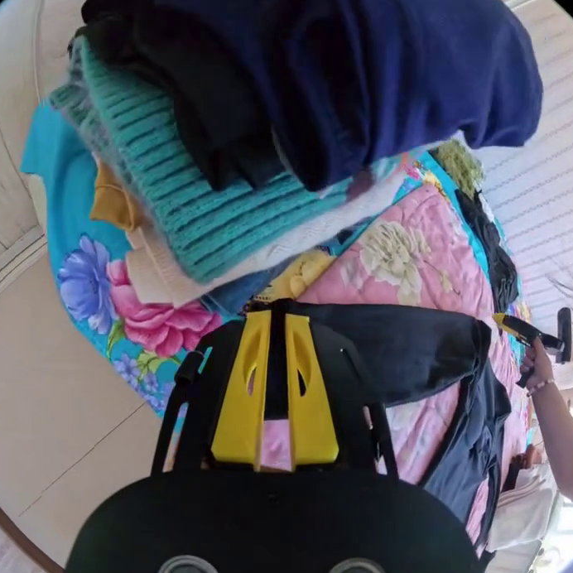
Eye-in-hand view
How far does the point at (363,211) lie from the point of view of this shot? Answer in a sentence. It's roughly 12.8 in from the lens.
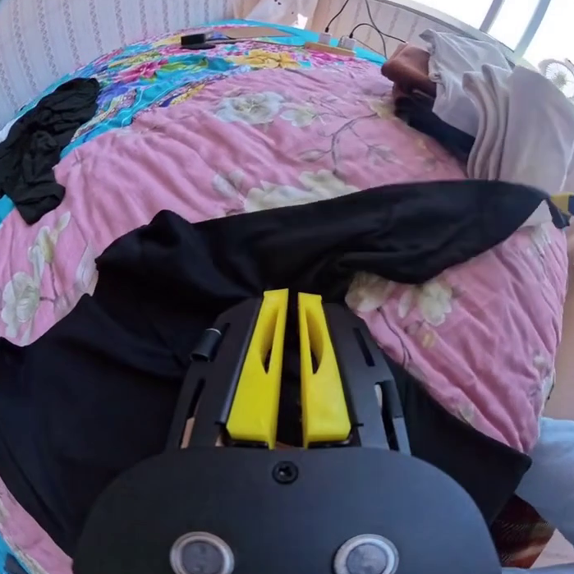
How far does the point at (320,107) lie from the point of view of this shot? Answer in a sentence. It's roughly 16.2 in from the lens.
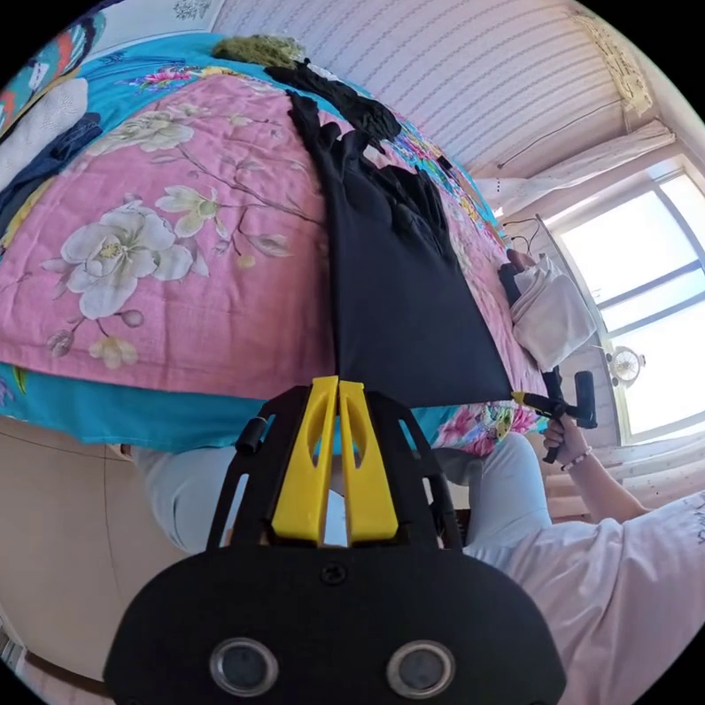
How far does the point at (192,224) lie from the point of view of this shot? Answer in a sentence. It's roughly 10.1 in from the lens.
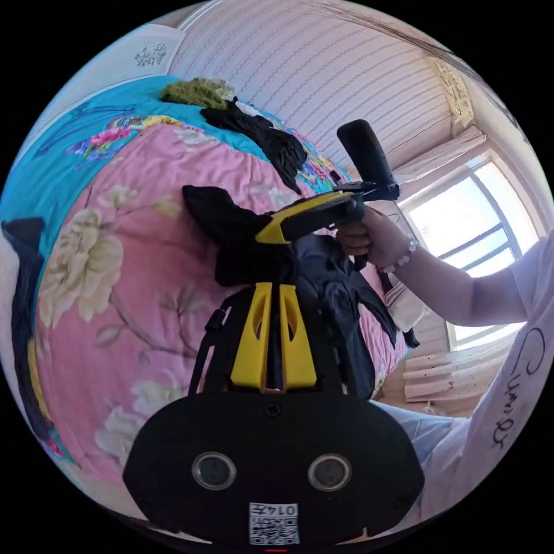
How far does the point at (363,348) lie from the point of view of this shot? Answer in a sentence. It's roughly 23.6 in from the lens.
